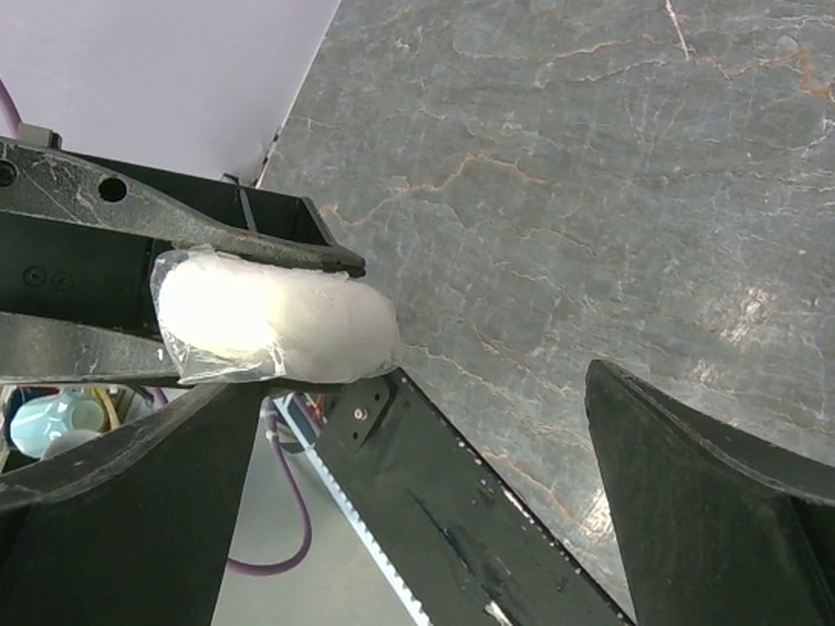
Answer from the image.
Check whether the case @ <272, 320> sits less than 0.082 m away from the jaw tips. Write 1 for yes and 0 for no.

1

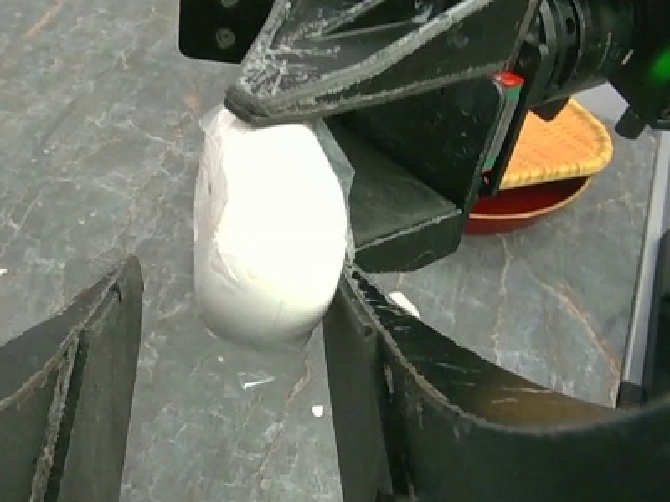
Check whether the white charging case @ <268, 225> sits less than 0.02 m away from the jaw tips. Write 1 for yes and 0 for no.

0

